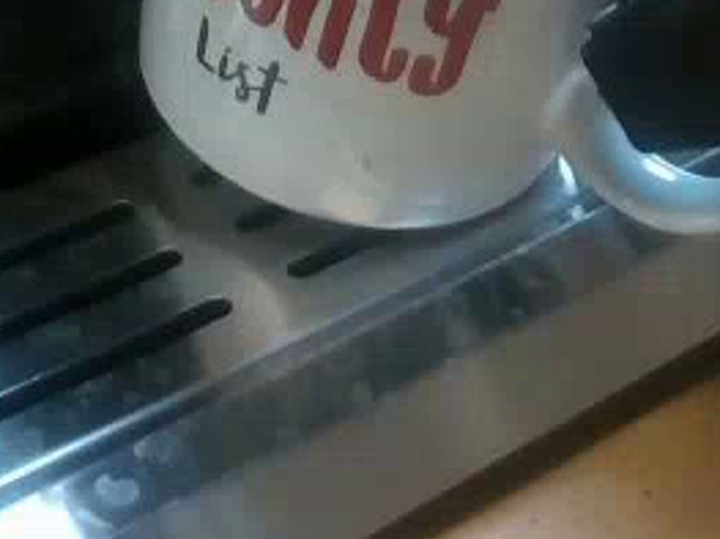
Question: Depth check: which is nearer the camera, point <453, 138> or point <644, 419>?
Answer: Point <453, 138> is in front.

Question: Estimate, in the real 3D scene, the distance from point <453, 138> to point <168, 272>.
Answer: approx 5.4 cm

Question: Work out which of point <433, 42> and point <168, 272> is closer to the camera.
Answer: It looks like point <433, 42> is nearer.

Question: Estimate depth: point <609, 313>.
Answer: Roughly 29.0 cm.

